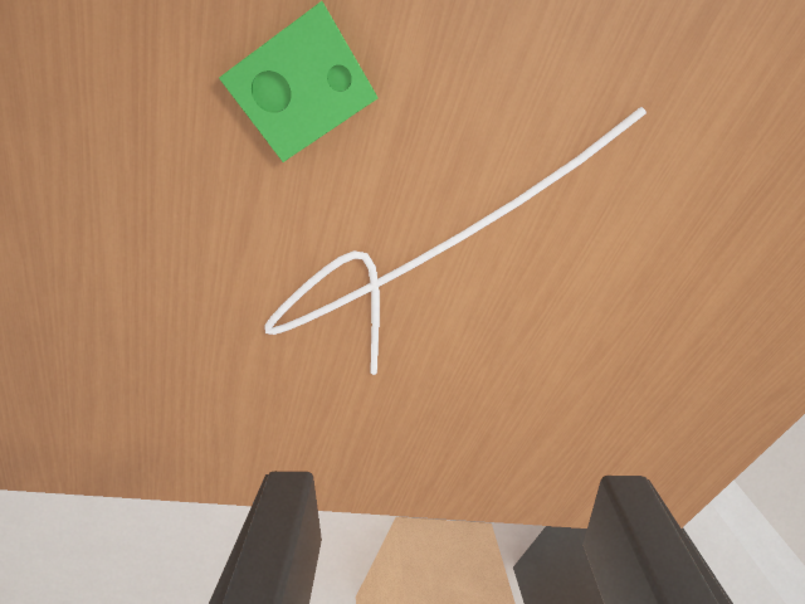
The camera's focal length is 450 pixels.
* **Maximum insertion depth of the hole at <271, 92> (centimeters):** 0.5
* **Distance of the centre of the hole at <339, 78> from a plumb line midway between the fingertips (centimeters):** 6.7
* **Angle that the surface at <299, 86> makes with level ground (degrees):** 0
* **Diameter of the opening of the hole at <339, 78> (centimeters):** 1.3
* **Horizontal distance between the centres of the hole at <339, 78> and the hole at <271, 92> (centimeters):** 3.8
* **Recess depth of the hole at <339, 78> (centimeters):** 0.4
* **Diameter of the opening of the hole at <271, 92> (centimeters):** 2.1
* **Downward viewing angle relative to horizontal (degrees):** 56
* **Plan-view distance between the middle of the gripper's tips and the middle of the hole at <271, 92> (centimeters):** 8.1
